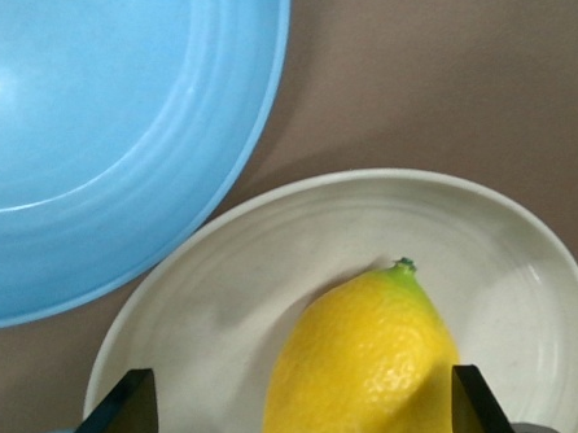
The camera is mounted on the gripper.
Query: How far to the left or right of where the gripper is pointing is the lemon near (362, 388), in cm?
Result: Looks like 1.7 cm to the right.
